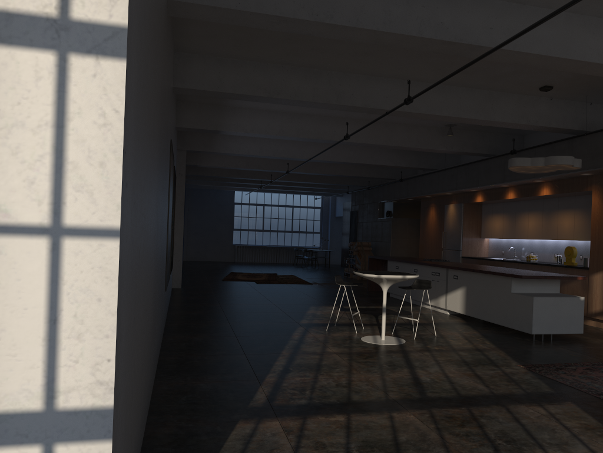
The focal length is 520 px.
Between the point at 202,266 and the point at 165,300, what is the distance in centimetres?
1434

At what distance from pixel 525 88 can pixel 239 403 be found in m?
6.94

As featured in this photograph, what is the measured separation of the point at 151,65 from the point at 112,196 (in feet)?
5.05

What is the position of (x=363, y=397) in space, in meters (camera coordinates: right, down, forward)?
(0.35, 1.43, 4.67)

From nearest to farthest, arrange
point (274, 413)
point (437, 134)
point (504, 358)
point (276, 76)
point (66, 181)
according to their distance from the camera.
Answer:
point (66, 181)
point (274, 413)
point (504, 358)
point (276, 76)
point (437, 134)

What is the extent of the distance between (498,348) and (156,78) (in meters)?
5.55

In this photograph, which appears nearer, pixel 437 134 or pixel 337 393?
pixel 337 393

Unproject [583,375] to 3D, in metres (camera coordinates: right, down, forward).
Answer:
(2.85, 1.51, 5.73)

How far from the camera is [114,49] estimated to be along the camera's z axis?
5.94ft

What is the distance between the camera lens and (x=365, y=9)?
5092mm

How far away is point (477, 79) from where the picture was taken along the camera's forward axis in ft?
26.7

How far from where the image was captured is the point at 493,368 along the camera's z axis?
590 centimetres

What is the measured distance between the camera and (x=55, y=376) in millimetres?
1773

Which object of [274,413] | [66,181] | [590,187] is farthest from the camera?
[590,187]

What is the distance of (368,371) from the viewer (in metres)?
5.57

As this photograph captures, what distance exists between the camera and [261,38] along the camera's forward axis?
22.3 feet

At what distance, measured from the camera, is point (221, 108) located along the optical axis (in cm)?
1044

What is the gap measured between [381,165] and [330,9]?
380 inches

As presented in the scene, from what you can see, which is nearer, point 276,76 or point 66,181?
point 66,181

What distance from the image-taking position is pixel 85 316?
1.80 metres

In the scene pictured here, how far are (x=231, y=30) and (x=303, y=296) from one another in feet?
23.2

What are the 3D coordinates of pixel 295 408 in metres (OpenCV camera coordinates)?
(-0.23, 1.40, 4.30)
